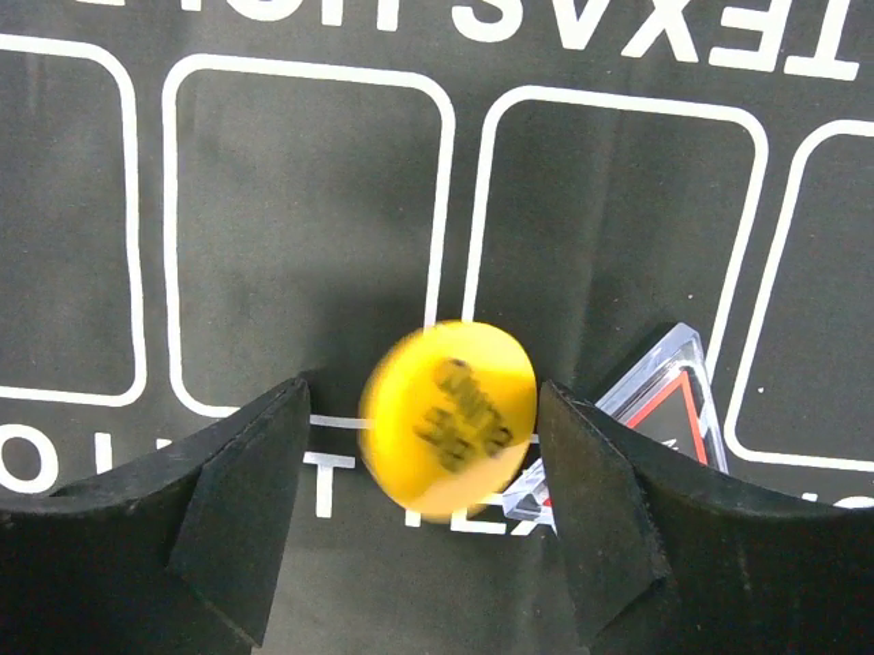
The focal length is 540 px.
* **camera range to the blurred yellow disc near (448, 420):** 13.7 cm.
* **gripper lateral delta to the blurred yellow disc near (448, 420):** 0.7 cm to the right.
